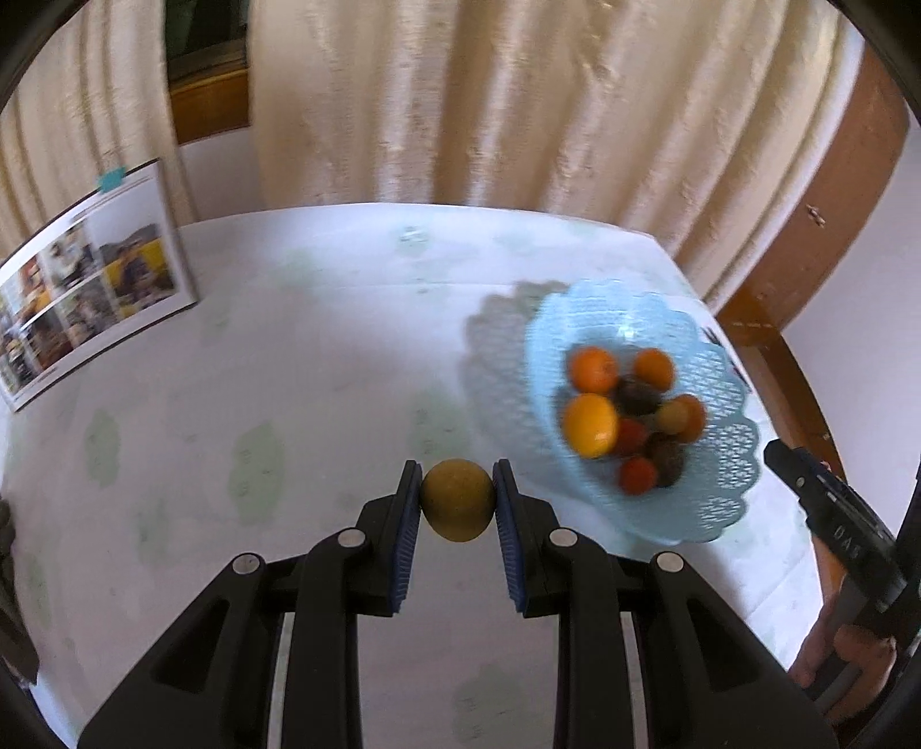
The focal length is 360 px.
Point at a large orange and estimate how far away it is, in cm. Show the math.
Position in the image: (590, 417)
Opposite edges: (590, 393), (590, 458)
Size in pixels = 458 - 393 = 65 px
Actual size ≈ 4.3 cm
Distance = focal length * actual size / size in pixels = 360 * 4.3 / 65 = 23.8 cm
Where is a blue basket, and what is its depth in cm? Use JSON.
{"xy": [605, 316], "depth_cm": 28.3}
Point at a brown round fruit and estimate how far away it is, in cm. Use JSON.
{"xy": [459, 492], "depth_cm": 10.7}
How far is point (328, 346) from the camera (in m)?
0.258
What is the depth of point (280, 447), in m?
0.209
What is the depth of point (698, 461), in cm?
23.8
